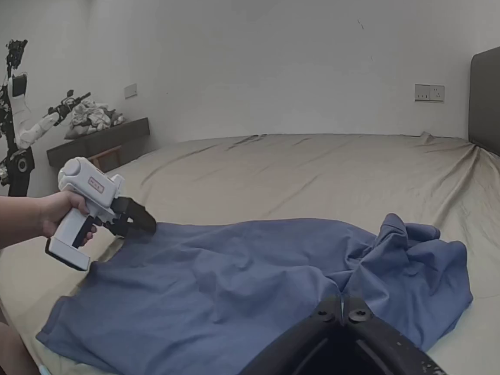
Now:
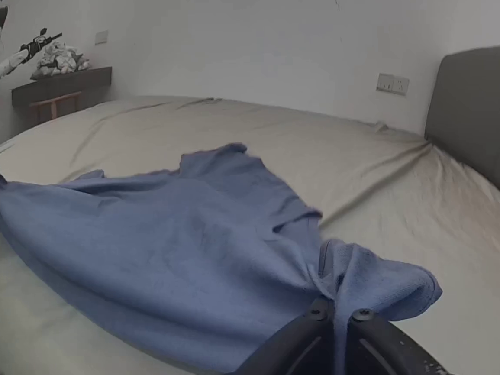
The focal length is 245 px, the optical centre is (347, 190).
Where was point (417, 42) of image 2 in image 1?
[444, 47]
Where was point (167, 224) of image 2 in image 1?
[287, 279]
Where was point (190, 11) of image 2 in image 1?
[216, 53]
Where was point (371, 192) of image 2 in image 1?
[446, 210]
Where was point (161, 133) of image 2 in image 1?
[222, 178]
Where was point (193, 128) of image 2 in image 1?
[252, 169]
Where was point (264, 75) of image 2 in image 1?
[303, 104]
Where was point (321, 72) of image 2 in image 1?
[358, 93]
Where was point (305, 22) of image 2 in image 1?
[333, 47]
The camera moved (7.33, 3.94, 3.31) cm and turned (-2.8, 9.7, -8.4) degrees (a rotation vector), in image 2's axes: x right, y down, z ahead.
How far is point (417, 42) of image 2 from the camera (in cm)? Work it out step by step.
Same point in image 1: (444, 47)
Lens distortion: too large to triangulate
Estimated depth ~ 119.0 cm
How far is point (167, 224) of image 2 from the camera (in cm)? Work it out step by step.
Same point in image 1: (287, 279)
Lens distortion: too large to triangulate
Estimated depth ~ 22.9 cm
